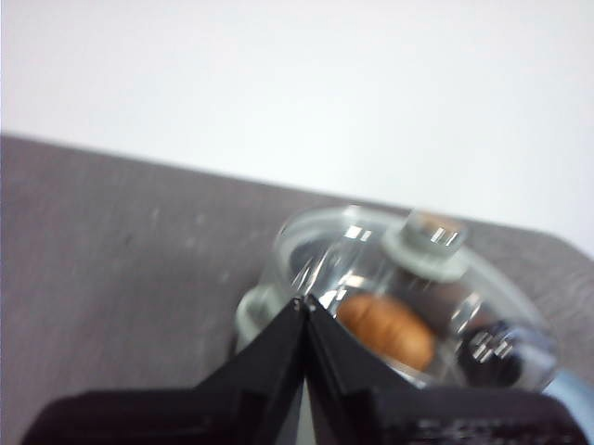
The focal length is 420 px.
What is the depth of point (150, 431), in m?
0.05
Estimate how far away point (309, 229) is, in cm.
39.6
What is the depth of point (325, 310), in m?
0.12
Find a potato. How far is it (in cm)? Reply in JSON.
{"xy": [385, 328], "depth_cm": 35.9}
